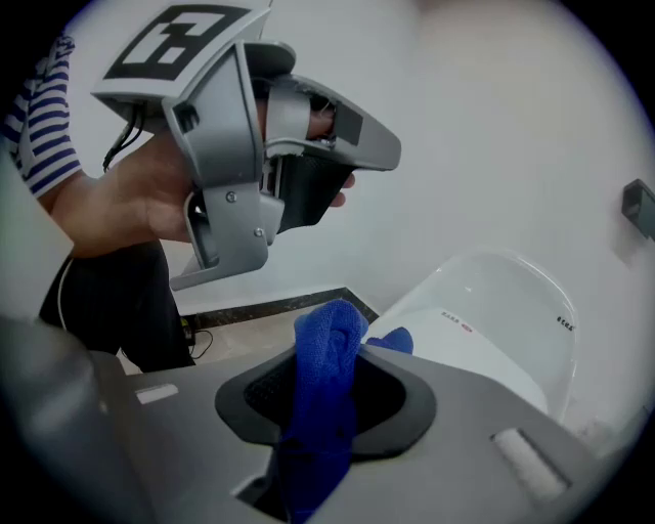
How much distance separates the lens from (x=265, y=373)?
0.048 m

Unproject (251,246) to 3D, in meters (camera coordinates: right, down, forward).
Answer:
(-0.050, -0.011, 0.095)

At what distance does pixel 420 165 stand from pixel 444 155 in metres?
0.114

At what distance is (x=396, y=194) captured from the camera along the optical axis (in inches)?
25.99

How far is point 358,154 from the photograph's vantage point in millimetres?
97

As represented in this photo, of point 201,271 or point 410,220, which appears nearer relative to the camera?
point 201,271

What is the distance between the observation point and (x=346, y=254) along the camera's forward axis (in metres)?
0.840

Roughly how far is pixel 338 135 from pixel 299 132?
0.025m

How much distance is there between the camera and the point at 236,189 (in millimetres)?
74

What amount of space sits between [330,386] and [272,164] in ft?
0.522

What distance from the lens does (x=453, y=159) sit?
44.0cm

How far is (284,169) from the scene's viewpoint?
114 millimetres

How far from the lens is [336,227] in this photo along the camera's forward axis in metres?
0.722

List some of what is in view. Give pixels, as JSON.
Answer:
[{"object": "cloth", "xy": [318, 409]}]

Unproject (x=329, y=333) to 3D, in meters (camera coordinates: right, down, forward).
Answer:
(0.000, 0.034, 0.072)

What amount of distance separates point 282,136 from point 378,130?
73 millimetres

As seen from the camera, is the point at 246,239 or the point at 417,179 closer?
the point at 246,239

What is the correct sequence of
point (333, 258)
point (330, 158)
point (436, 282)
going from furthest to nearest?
point (333, 258), point (436, 282), point (330, 158)
